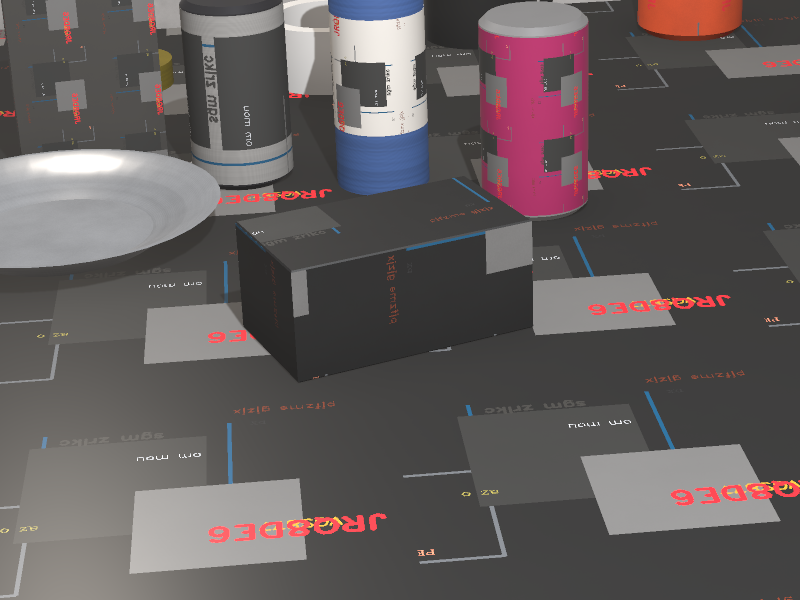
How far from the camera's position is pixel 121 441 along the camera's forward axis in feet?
3.098

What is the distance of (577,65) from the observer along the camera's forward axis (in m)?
1.155

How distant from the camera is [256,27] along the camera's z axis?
3.980 feet

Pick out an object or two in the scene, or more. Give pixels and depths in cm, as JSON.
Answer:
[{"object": "can", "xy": [534, 107], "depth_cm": 115.4}]

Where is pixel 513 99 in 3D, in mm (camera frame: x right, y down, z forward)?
(68, -119, 1155)

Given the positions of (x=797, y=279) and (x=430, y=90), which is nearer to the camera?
(x=797, y=279)

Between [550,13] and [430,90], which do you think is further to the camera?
[430,90]

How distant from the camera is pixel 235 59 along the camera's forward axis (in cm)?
121.6

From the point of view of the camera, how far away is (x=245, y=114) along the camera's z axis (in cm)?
123.2

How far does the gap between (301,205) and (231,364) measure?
0.754ft

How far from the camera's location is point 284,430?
0.948m

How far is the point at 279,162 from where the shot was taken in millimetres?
1257

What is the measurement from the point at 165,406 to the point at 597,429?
0.218 meters

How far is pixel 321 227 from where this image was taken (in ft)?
3.354

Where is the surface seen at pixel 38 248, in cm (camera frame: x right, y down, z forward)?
(-21.8, -3.1, 116.7)

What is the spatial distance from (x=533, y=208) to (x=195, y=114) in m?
0.231

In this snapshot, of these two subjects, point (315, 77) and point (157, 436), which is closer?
point (157, 436)

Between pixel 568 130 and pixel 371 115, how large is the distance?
0.426 ft
